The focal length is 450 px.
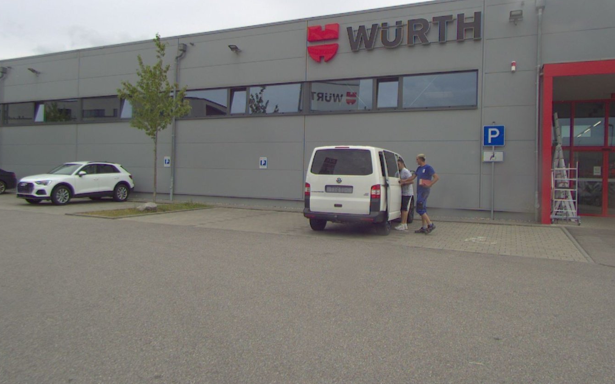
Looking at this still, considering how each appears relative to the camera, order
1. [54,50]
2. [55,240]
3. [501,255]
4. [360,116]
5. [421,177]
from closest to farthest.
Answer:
[501,255] → [55,240] → [421,177] → [360,116] → [54,50]

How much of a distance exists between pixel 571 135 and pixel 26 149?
24.7m

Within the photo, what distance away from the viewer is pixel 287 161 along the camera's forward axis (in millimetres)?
16791

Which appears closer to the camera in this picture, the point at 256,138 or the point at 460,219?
the point at 460,219

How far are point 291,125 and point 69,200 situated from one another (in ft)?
28.3

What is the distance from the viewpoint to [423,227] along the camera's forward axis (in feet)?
36.0

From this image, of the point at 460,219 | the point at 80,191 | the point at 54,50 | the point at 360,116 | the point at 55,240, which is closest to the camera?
the point at 55,240

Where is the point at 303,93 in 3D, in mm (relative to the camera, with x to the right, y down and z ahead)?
(-149, -3490, 16534)

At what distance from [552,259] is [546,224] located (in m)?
5.21

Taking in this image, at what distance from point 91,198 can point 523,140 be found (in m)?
15.8

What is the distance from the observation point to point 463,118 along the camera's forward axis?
561 inches

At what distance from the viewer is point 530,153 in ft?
44.5

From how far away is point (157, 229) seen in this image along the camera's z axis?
388 inches

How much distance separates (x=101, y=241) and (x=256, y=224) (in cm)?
377

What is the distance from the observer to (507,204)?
546 inches

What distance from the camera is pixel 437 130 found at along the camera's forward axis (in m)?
14.6

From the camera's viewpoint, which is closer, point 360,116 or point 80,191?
point 360,116

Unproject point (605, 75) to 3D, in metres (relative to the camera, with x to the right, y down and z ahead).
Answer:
(8.54, -3.22, 13.15)

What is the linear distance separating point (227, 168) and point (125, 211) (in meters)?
5.48

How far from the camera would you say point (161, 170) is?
1919 cm

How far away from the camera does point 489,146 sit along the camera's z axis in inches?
550

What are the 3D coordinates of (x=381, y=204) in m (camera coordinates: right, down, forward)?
(1.63, 0.27, 10.19)

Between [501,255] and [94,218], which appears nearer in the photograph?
[501,255]
